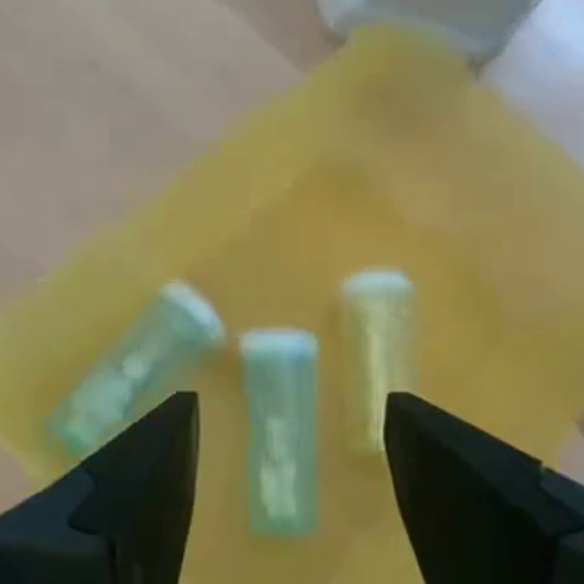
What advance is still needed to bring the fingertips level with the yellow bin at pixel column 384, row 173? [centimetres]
16.3 cm
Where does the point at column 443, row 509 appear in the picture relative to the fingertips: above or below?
below
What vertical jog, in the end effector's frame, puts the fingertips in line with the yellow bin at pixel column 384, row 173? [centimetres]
2.7 cm up
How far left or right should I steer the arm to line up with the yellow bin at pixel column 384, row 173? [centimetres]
5.1 cm right
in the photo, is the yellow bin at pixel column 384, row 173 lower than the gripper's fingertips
no
